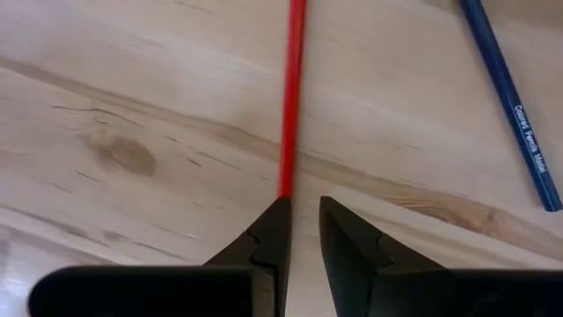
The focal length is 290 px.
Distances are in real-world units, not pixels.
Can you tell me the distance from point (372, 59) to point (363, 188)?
64mm

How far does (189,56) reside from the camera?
14.0cm

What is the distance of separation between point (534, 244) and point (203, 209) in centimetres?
17.5

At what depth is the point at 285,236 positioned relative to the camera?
3.10 inches

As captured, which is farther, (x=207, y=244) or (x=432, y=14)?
(x=207, y=244)

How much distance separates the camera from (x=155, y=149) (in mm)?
151

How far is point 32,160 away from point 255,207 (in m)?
0.128

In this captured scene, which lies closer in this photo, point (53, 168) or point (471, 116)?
point (471, 116)

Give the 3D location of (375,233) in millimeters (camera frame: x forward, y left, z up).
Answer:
(73, -24, -19)

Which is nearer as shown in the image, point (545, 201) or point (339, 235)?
point (339, 235)

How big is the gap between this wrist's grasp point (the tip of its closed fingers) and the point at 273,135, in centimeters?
5.0

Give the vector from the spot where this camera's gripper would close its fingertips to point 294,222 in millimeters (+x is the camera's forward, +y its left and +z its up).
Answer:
(44, 4, -14)

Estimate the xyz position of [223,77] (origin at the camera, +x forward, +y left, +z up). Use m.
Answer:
(0.141, 0.029, 0.041)

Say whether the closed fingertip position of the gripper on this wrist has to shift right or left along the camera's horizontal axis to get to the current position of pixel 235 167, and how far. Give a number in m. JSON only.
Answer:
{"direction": "left", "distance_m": 0.035}

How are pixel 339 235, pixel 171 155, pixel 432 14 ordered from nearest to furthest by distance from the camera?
pixel 339 235, pixel 432 14, pixel 171 155

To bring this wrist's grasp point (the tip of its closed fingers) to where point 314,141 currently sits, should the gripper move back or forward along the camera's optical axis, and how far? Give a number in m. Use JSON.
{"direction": "forward", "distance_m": 0.035}

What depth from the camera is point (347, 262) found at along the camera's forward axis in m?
0.071

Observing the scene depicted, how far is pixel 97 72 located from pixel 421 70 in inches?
6.36

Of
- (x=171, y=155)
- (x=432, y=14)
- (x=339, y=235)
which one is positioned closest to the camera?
(x=339, y=235)

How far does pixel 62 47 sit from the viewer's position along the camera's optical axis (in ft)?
0.472

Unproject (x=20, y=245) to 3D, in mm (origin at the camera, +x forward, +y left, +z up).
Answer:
(169, 157, -51)

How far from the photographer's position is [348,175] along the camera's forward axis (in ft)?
0.480

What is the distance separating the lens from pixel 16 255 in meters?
0.170

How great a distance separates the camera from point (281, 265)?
0.233ft

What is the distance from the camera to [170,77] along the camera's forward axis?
0.143 metres

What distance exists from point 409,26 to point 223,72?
0.090 metres
